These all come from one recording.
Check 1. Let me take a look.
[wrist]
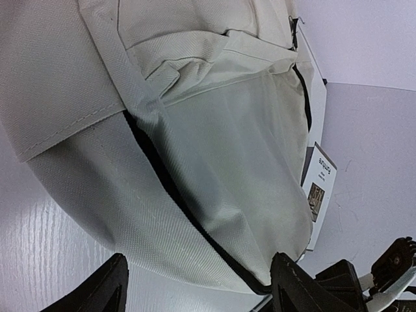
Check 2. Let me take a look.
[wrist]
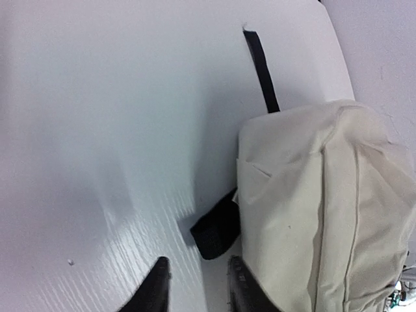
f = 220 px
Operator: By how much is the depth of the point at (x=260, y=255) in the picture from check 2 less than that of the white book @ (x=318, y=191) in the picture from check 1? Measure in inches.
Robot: 12.2 in
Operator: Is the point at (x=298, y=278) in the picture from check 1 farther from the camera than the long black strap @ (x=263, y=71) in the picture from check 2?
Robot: no
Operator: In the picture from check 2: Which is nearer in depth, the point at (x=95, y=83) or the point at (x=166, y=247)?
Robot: the point at (x=95, y=83)
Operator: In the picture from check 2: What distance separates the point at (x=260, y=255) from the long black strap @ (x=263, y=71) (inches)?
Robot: around 8.1 in
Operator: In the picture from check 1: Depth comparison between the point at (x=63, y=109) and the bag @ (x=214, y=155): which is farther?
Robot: the bag @ (x=214, y=155)
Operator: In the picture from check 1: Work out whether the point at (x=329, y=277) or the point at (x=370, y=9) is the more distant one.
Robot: the point at (x=370, y=9)
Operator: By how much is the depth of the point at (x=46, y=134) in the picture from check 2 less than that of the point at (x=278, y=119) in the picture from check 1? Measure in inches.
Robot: 5.1 in
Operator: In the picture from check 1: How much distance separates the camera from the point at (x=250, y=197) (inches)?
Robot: around 6.7 in
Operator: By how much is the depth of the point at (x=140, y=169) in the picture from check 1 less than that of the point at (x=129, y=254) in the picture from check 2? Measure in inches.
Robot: 1.6 in
